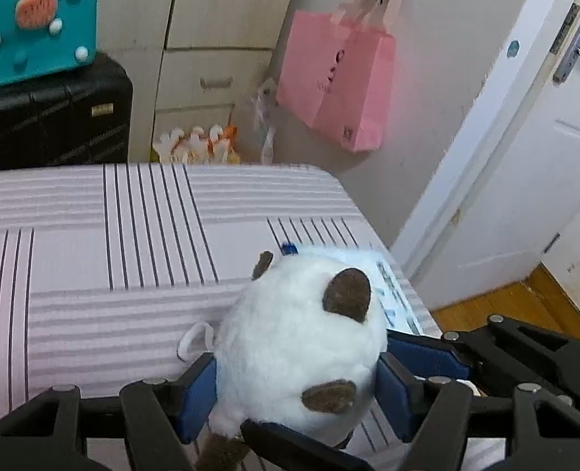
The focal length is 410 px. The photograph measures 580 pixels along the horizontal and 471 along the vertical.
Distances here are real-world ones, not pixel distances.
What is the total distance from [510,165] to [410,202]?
0.250 meters

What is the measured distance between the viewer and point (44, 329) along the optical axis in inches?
8.07

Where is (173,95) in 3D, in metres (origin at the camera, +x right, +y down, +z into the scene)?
(-0.319, -0.391, 1.070)

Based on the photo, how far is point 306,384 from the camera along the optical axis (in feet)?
0.431

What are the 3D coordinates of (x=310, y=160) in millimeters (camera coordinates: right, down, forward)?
(55, -203, 1099)

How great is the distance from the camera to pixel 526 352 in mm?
151

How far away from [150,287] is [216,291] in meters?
0.043

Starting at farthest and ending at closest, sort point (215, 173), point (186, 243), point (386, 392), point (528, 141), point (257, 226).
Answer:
point (528, 141), point (215, 173), point (257, 226), point (186, 243), point (386, 392)

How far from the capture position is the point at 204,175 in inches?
14.03

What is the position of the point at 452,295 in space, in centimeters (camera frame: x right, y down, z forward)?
(51.5, 18.6, 123.5)

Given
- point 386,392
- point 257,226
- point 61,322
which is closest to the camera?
point 386,392

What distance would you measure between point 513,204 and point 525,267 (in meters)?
0.613

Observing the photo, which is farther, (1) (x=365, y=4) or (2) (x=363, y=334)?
(1) (x=365, y=4)

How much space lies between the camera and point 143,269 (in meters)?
0.260

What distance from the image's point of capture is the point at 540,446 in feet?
0.194

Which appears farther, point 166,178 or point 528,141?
point 528,141

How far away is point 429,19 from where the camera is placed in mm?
716

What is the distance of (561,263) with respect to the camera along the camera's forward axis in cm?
141.8

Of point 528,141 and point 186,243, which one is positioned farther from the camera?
point 528,141

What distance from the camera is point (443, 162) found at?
76.8 centimetres

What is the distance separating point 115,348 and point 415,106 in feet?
2.465

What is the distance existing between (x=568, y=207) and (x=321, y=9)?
103.6 cm

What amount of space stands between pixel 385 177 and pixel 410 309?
647mm
